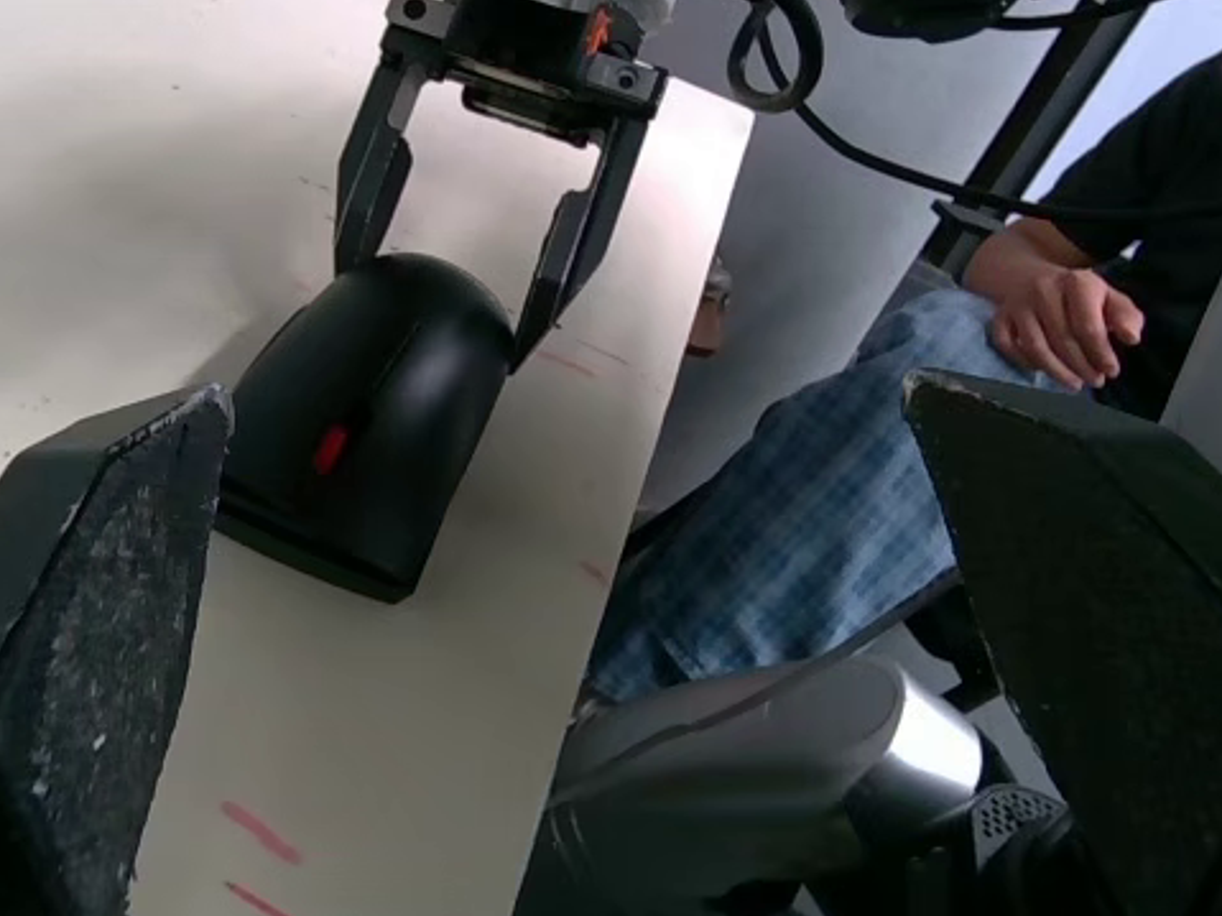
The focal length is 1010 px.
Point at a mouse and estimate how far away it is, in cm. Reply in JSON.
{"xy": [363, 406], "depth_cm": 23.6}
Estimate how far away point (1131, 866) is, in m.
0.070
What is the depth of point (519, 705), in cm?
21.0
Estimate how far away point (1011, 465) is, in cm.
8.4
